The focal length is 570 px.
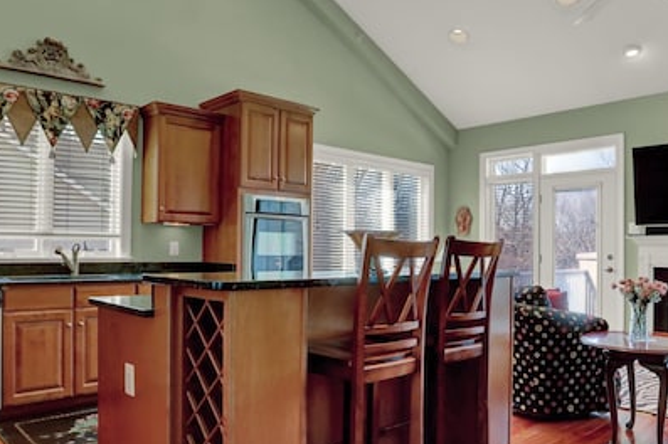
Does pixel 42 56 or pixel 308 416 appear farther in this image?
pixel 42 56

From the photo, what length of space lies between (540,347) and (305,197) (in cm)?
253

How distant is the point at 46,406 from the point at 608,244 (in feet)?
19.3

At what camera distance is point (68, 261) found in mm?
4344

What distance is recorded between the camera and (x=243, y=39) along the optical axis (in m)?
5.68

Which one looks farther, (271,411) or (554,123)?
(554,123)

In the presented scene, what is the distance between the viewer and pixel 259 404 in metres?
1.90

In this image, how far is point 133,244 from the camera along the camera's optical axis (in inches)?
191

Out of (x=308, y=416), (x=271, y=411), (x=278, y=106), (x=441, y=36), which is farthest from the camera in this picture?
(x=441, y=36)

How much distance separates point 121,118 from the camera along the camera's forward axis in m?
4.71

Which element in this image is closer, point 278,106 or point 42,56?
point 42,56

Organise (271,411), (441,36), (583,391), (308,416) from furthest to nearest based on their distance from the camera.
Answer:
(441,36) → (583,391) → (308,416) → (271,411)

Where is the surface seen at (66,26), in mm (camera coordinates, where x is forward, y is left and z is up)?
(4509, 2125, 1548)

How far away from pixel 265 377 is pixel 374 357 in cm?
42

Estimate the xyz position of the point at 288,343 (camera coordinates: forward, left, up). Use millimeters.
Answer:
(1985, 162, -432)

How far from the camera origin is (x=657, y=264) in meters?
6.16

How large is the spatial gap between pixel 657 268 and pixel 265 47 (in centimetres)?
473

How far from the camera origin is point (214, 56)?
5443 millimetres

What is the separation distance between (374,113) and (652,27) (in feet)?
9.57

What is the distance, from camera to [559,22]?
569 cm

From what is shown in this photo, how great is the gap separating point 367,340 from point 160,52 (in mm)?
3894

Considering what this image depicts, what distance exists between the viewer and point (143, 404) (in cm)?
220

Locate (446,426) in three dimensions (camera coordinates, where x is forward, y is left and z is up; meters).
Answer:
(2.99, -0.59, -1.08)
